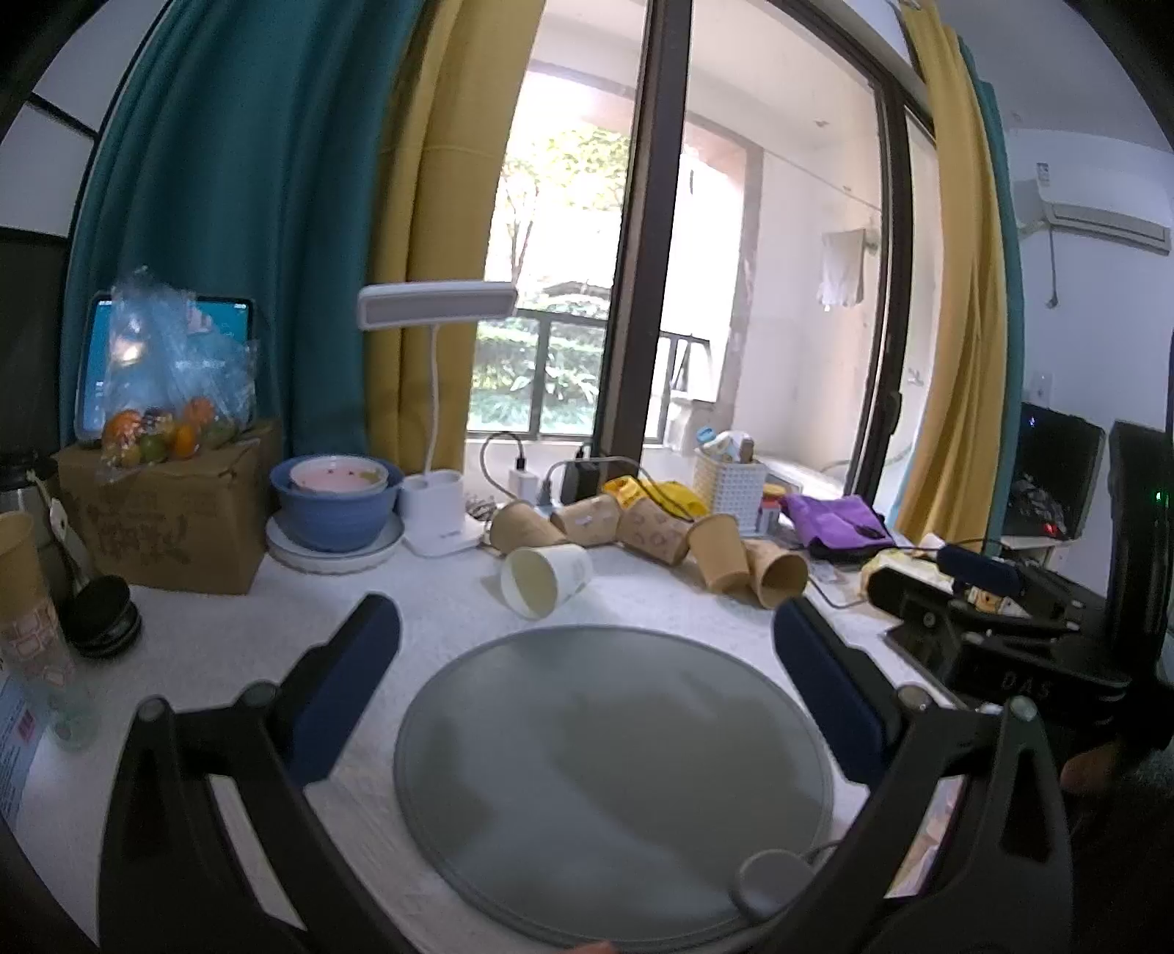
(1) Which way should the cardboard box at (210,538) slide to get closer to the centre of the photo, right or left? Return JSON.
Solution: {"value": "right"}
(2) Suppose you trimmed away the right half of the picture. Would most of the purple cloth at (841,525) remain? Return JSON.
Solution: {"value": "no"}
